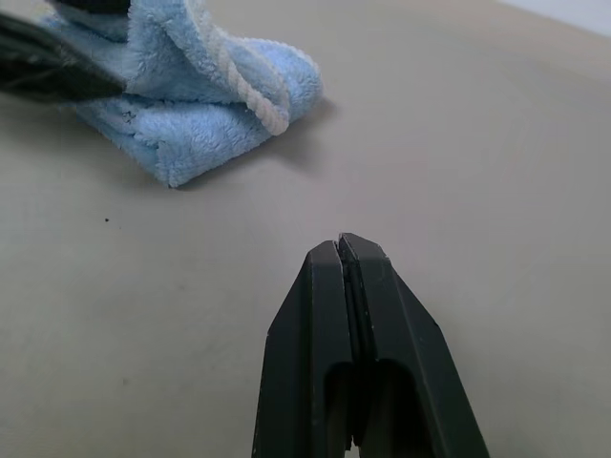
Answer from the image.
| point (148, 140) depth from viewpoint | 7.0 inches. |
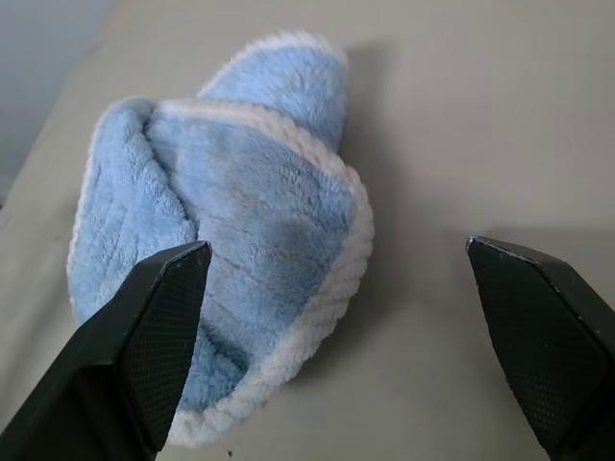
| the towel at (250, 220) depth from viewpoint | 4.7 inches. |
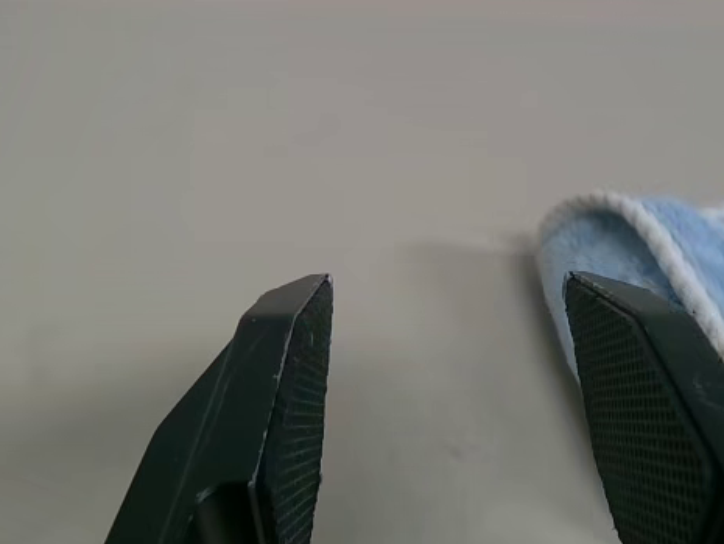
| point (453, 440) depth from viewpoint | 6.2 inches. |
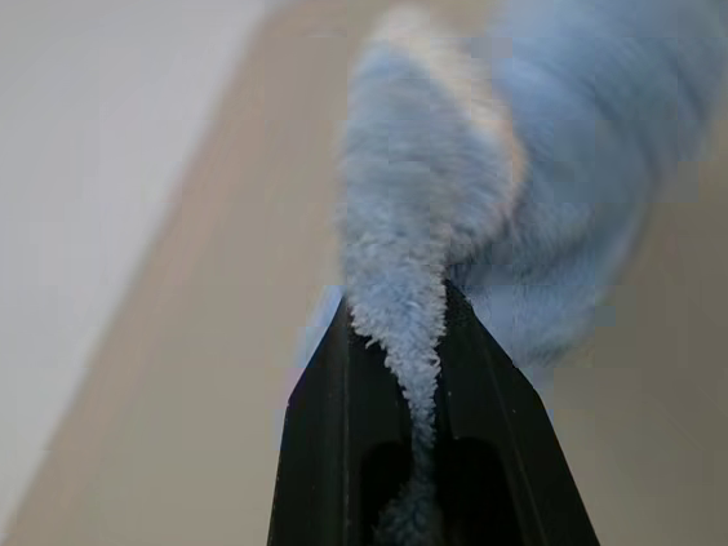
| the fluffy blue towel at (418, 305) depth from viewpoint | 2.7 inches. |
